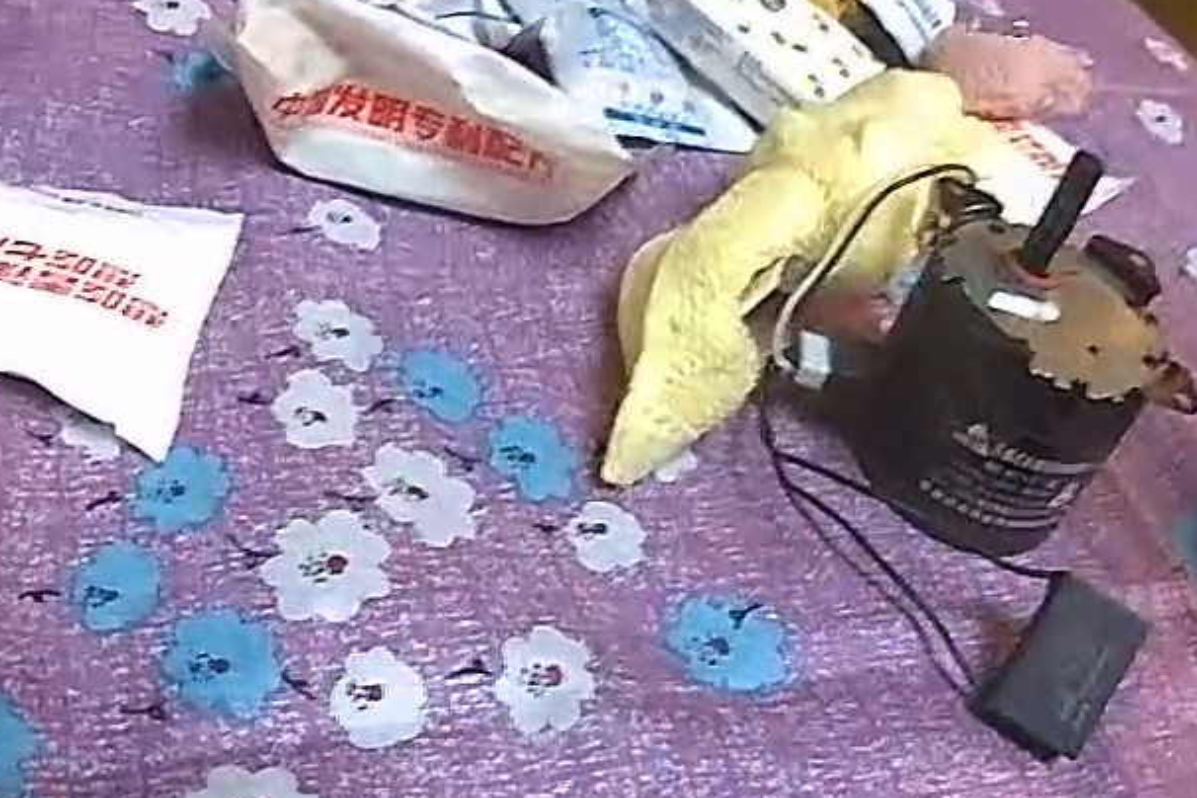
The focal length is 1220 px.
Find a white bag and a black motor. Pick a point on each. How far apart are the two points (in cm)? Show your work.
White bag: at (431, 105), depth ~ 27.4 cm
Black motor: at (988, 384), depth ~ 23.8 cm
Offset in the image plane ~ 13.6 cm
Depth offset = 27.4 - 23.8 = 3.6 cm
Total distance = sqrt(offset in the image plane**2 + depth offset**2) = sqrt(13.6**2 + 3.6**2) = 14.1 cm
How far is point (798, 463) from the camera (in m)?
0.269
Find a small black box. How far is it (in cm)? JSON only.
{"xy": [1057, 672], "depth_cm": 22.4}
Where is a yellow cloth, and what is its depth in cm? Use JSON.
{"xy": [769, 255], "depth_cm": 25.4}
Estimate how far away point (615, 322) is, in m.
0.288
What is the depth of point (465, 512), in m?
0.238
